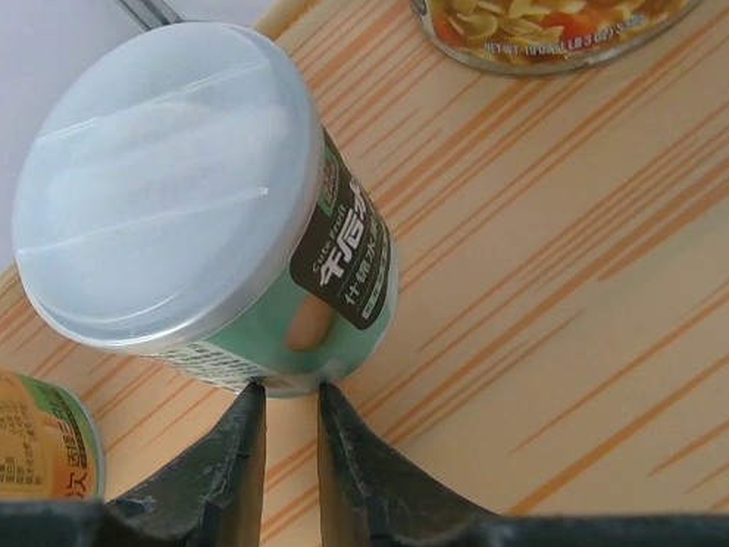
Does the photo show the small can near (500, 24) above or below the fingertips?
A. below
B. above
B
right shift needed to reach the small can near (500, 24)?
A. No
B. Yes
B
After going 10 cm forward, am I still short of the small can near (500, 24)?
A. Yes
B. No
B
